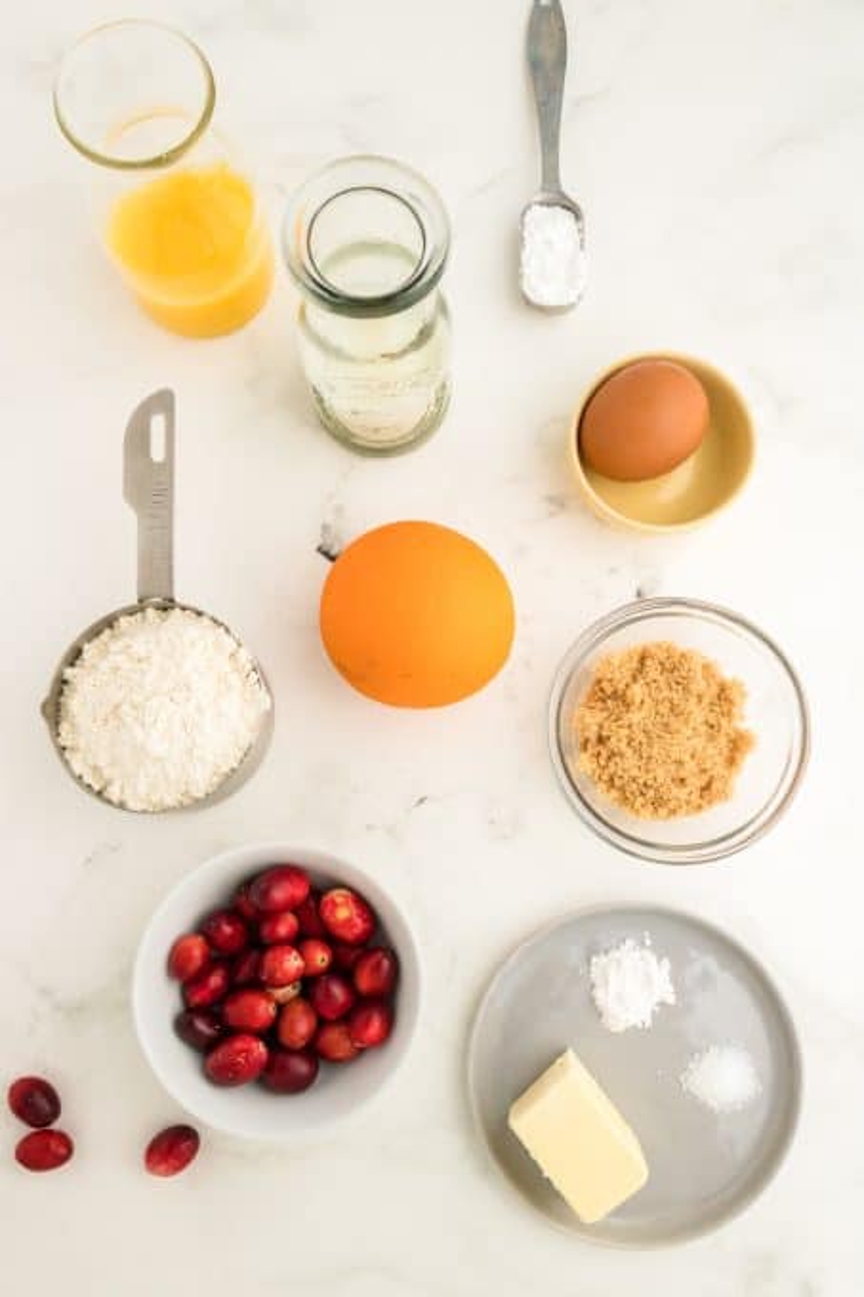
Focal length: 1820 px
how long is the glass of orange juice at x=164, y=176 actually, not in the image
Report lengths in mm.

138mm

Can I get the width of the glass jar of oil at x=372, y=302, in mm?

56mm

i need the depth for the white ceramic bowl at x=254, y=1097
Report lengths in mm.

734mm

Grasp planning: width of the glass of orange juice at x=164, y=176, in mm?

59mm

What distance is the gray ceramic plate at x=641, y=1070 from the camera at, in mm?

771mm

